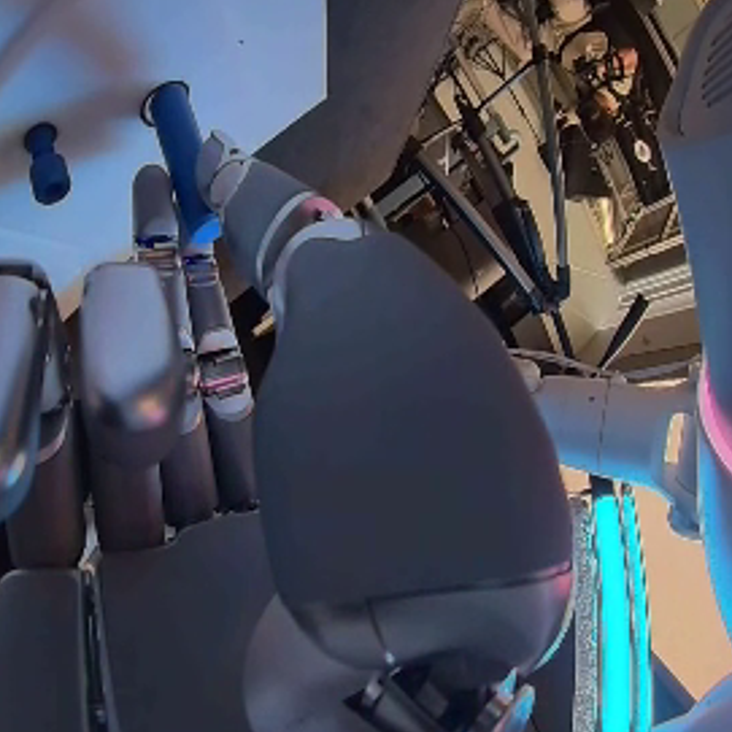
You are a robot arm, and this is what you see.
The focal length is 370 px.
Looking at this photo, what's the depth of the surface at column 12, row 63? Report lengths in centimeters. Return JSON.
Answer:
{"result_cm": 5.2}
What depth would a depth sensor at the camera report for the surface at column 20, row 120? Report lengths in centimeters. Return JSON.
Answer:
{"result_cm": 6.6}
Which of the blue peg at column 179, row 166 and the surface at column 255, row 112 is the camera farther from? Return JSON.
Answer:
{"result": "surface at column 255, row 112"}
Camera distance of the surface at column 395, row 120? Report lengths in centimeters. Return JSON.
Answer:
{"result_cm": 36.2}
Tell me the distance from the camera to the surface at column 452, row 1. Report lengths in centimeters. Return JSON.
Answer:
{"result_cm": 20.9}
